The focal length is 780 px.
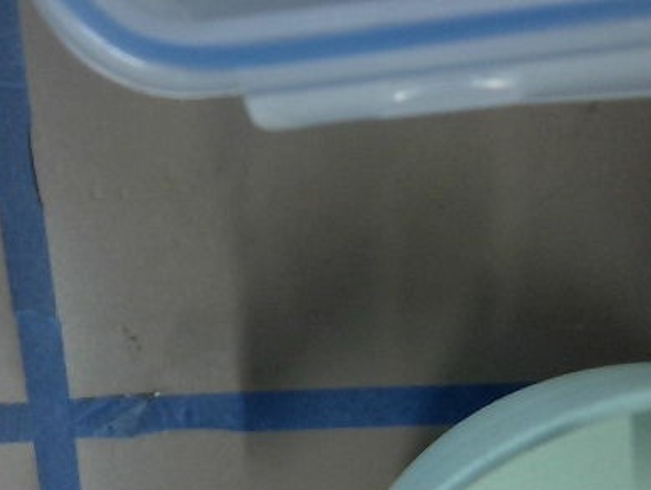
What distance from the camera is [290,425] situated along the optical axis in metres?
0.183

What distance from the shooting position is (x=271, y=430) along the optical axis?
18.3 centimetres

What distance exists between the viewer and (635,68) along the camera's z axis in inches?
3.84

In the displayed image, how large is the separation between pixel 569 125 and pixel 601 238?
2.6 centimetres

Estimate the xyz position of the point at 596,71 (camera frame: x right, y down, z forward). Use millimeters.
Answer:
(32, -21, 98)

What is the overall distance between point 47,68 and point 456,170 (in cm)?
9.0

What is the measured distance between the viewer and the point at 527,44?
0.092m

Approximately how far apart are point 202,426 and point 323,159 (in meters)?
0.069

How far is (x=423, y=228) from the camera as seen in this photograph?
176 mm

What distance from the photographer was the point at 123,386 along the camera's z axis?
18.0 centimetres

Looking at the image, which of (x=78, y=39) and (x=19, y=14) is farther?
(x=19, y=14)

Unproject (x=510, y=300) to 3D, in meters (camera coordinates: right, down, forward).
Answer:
(0.042, 0.013, 0.179)

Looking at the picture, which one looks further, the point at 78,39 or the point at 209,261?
the point at 209,261

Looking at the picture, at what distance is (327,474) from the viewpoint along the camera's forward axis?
0.186 meters

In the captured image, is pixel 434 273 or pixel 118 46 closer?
pixel 118 46

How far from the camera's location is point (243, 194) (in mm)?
173

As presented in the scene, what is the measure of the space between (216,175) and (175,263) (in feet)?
0.072

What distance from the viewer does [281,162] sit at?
172 mm

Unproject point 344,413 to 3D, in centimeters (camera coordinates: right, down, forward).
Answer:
(0.4, 4.0, 18.3)

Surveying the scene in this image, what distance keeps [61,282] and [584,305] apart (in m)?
0.119

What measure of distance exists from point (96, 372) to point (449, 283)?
8.4 cm
